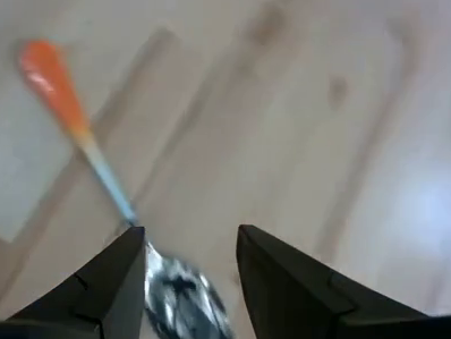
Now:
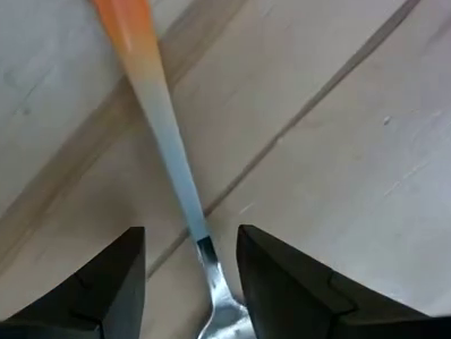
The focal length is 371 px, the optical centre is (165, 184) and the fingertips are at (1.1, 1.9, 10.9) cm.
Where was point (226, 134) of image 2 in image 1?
[132, 163]
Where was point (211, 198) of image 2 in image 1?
[132, 197]
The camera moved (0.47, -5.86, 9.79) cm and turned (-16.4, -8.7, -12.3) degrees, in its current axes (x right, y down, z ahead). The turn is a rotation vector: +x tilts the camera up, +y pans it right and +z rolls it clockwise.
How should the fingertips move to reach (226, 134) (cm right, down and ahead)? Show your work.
Match in image 1: (132, 163)
Lens distortion: small
With the camera's turn undone = (132, 163) rotated by (16.4, 8.7, 12.3) degrees = (206, 51)
Shift in y = 51 - 134 = -83 px
Pixels from centre = 51 - 184 = -133 px
Depth = (focal length · move down - pixels from centre · move ahead) / shift = (371 · (-5.86) - (-133) · 9.79) / (-83) = (-2174.06 - (-1302.07)) / (-83) = -871.99 / (-83) = 10.5 cm
Right of the camera = (x - centre x) · depth / focal length = (226 - 165) · 10.5 / 371 = 1.7 cm
Down from the camera = (y - centre y) · depth / focal length = (134 - 184) · 10.5 / 371 = -1.4 cm
From the fingertips = (right, down, depth) - fingertips = (1.7, -1.4, 10.5) - (1.1, 1.9, 10.9) = (0.6, -3.3, -0.4) cm
Between the fingers? no
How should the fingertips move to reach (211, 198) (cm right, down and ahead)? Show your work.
Match in image 1: (132, 197)
Lens distortion: small
With the camera's turn undone = (132, 197) rotated by (16.4, 8.7, 12.3) degrees = (198, 88)
Shift in y = 88 - 198 = -110 px
Pixels from centre = 88 - 184 = -96 px
Depth = (focal length · move down - pixels from centre · move ahead) / shift = (371 · (-5.86) - (-96) · 9.79) / (-110) = (-2174.06 - (-939.84)) / (-110) = -1234.22 / (-110) = 11.2 cm
Right of the camera = (x - centre x) · depth / focal length = (211 - 165) · 11.2 / 371 = 1.4 cm
Down from the camera = (y - centre y) · depth / focal length = (198 - 184) · 11.2 / 371 = 0.4 cm
From the fingertips = (right, down, depth) - fingertips = (1.4, 0.4, 11.2) - (1.1, 1.9, 10.9) = (0.3, -1.5, 0.3) cm
Between the fingers? maybe
